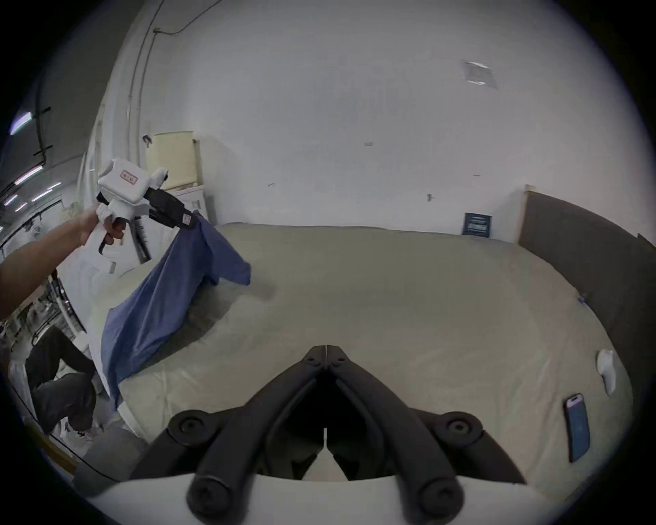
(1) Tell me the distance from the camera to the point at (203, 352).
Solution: Approximately 12.8 inches.
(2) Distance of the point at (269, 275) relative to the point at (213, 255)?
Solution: Approximately 9.0 inches.
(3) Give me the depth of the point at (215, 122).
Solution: Approximately 43.6 inches.
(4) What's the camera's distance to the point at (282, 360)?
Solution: Approximately 12.5 inches.
